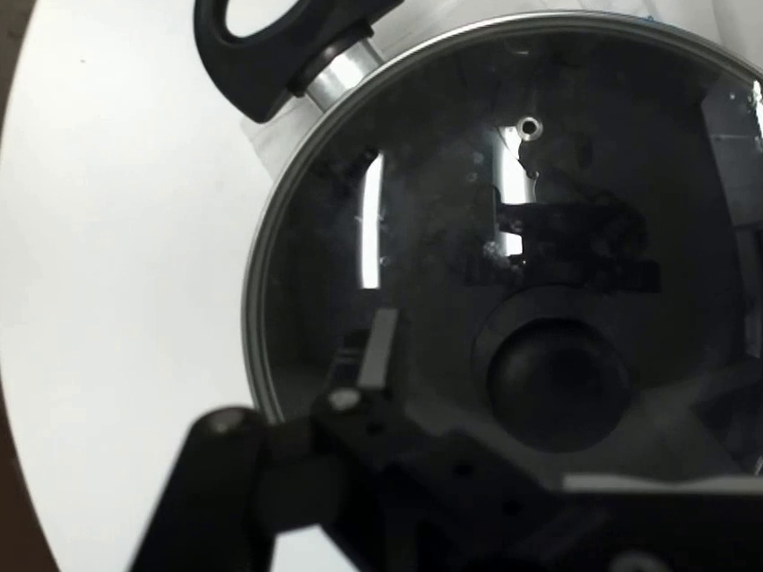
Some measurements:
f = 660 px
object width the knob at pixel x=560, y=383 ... 1.6 inches.
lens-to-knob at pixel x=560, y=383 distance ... 8.2 inches.
